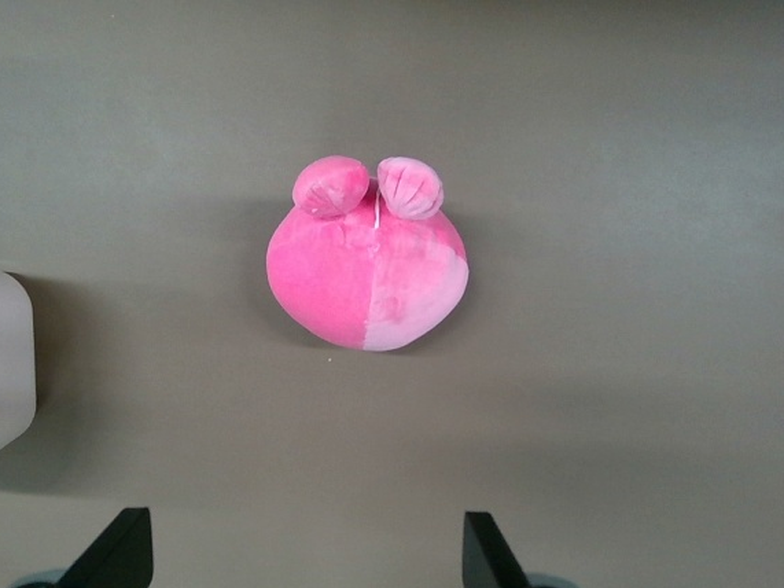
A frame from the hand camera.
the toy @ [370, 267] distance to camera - 43.5 cm
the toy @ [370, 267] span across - 17.8 cm
